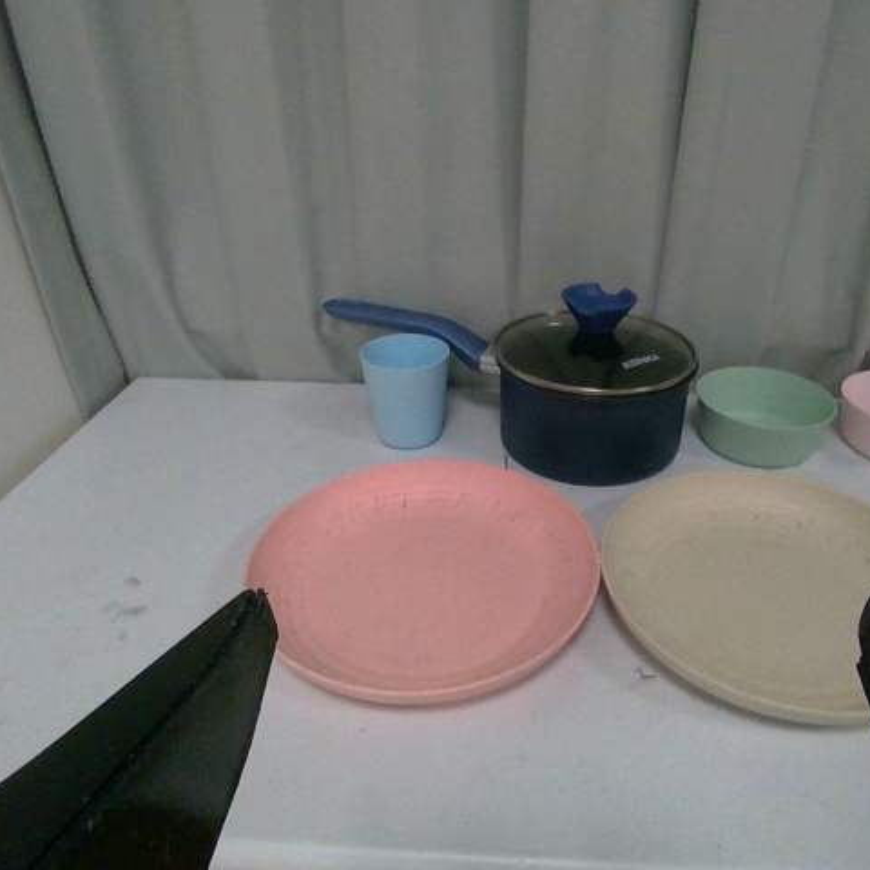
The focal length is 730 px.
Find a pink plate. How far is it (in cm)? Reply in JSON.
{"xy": [425, 571], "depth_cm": 49.1}
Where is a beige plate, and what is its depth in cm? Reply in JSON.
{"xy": [785, 586], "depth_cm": 47.6}
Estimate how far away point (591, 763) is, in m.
0.370
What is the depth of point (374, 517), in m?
0.537
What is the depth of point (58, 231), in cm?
62.9
